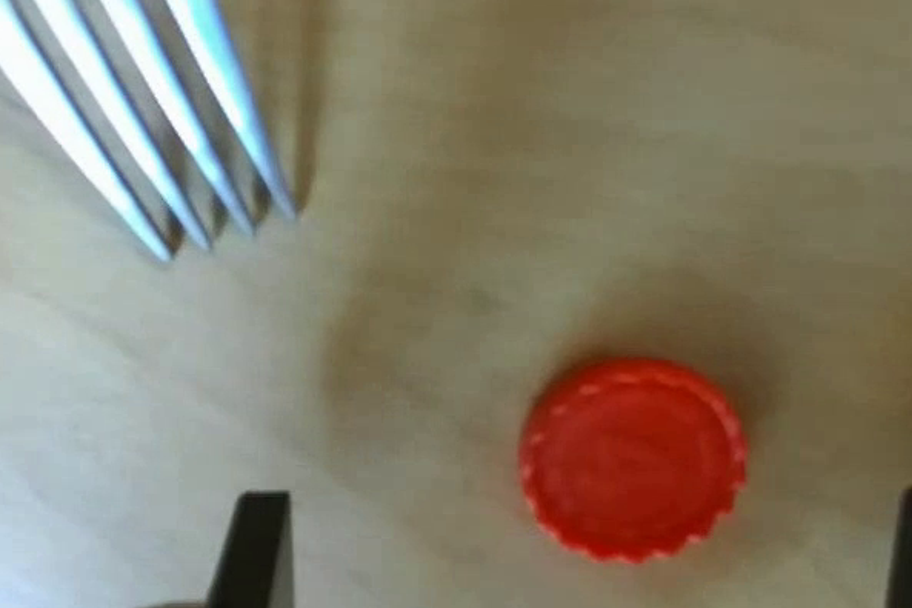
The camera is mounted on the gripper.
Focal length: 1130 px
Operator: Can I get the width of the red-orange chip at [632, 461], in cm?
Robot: Width-wise, the red-orange chip at [632, 461] comes in at 3.3 cm.
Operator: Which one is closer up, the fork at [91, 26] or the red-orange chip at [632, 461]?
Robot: Comparing how far the fork at [91, 26] and the red-orange chip at [632, 461] are from the camera, the nearer is the fork.
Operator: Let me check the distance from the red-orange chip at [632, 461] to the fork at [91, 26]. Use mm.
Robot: The distance from the red-orange chip at [632, 461] to the fork at [91, 26] is 93 mm.
